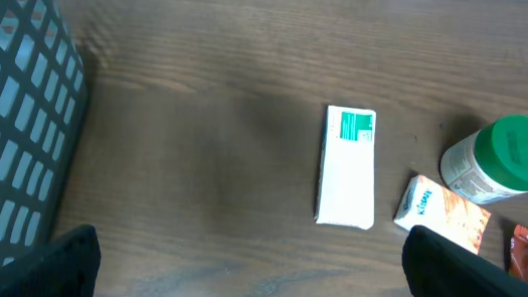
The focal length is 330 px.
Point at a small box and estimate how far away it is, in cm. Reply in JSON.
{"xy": [345, 190], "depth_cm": 31.3}
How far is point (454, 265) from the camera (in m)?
0.073
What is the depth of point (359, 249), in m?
0.316
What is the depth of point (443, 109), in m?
0.384
